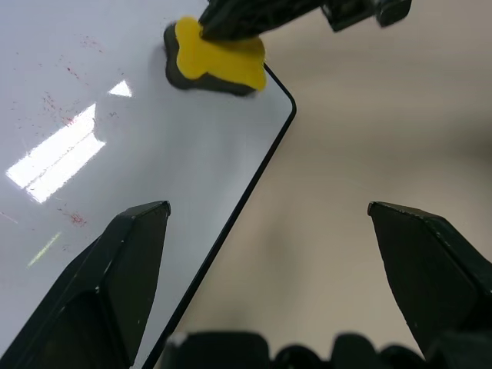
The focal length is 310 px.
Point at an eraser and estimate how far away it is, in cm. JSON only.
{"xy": [220, 58], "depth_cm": 17.5}
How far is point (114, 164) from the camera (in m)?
0.156
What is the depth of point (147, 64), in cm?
18.1
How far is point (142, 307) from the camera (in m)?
0.077
